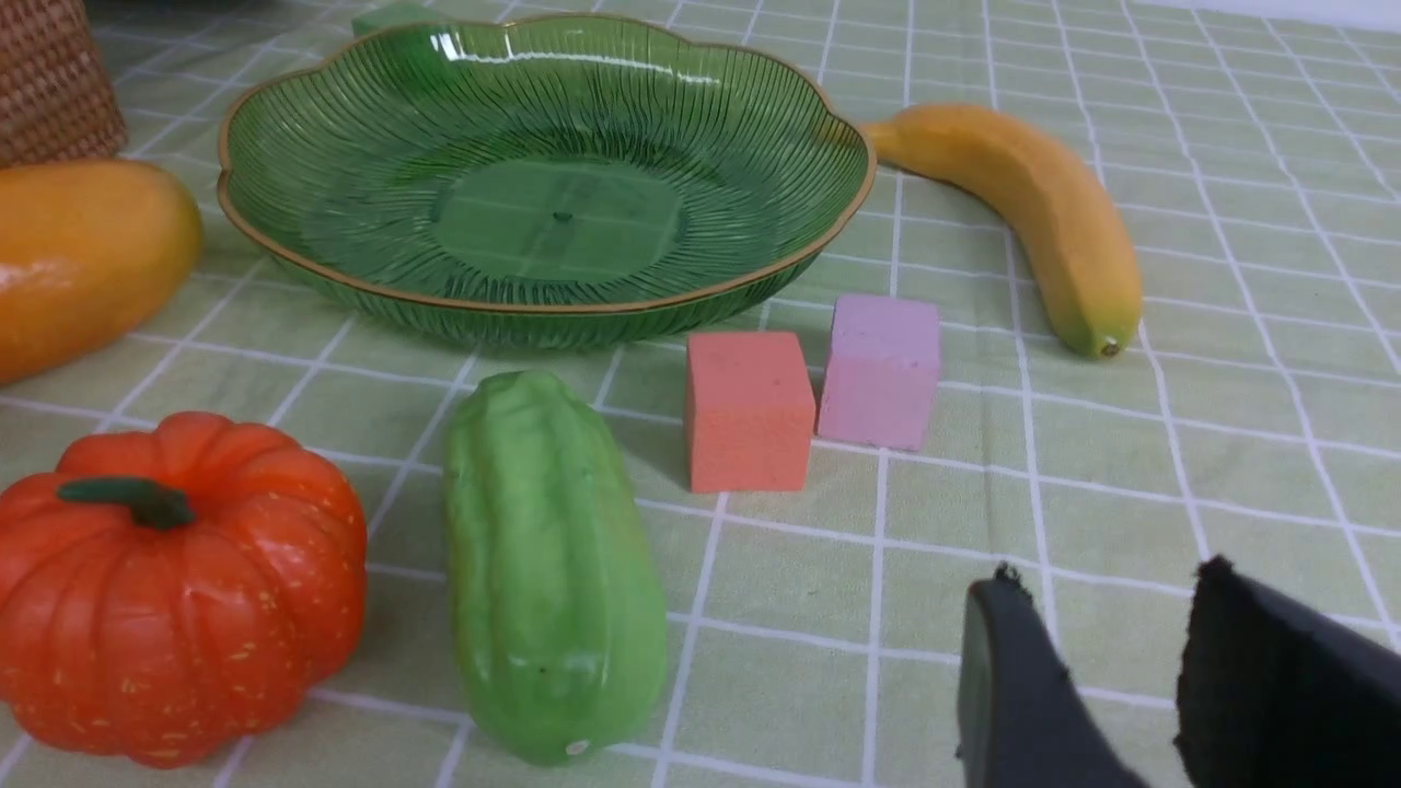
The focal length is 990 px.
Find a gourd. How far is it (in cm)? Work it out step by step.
Location: (553, 570)
Opposite edges: (447, 579), (652, 555)
Span in pixels = √((652 − 447)² + (579 − 555)²) = 206 px
Real span ≈ 4.8 cm
Depth = focal length × real span ÷ span in pixels = 990 × 4.8 ÷ 206 = 23.1 cm
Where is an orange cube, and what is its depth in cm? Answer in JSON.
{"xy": [750, 409], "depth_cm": 28.3}
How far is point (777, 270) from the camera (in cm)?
33.3
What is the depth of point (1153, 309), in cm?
39.3
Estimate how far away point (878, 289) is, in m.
0.394
